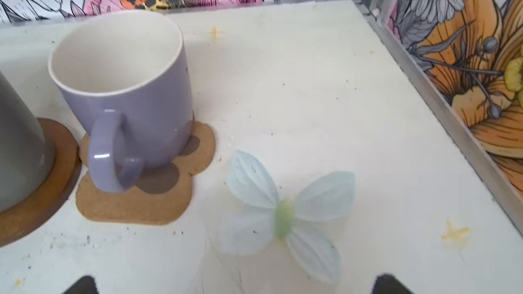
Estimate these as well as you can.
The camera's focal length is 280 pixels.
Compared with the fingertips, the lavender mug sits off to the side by 5.7cm to the left.
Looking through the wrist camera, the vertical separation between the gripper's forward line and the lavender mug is 2.2cm up.
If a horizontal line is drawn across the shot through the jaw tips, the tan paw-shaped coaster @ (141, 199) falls above it.
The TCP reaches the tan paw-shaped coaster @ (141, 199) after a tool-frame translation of 7.0cm to the left, 5.5cm down and 11.2cm forward.
